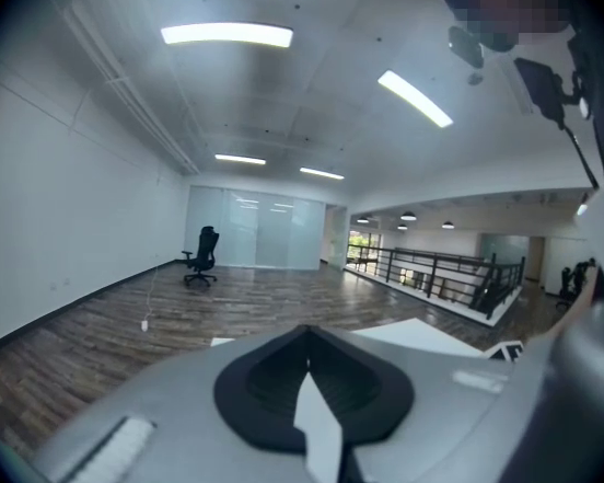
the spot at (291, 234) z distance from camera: 4.753 m
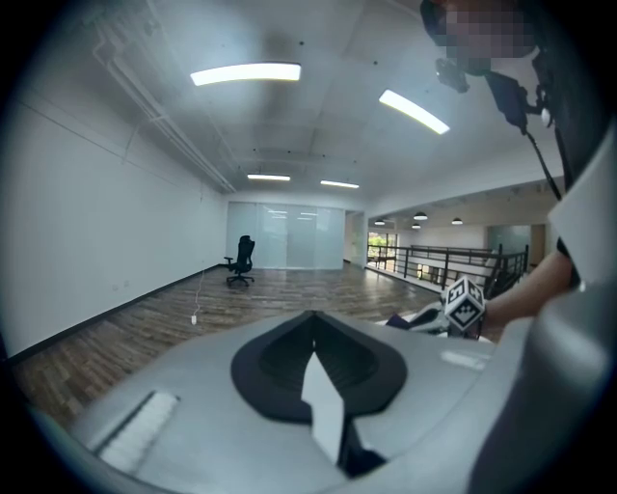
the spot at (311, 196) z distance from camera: 4.727 m
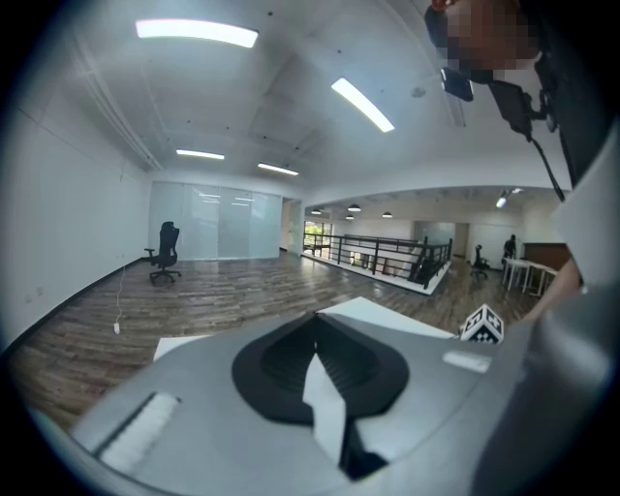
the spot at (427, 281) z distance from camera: 2.343 m
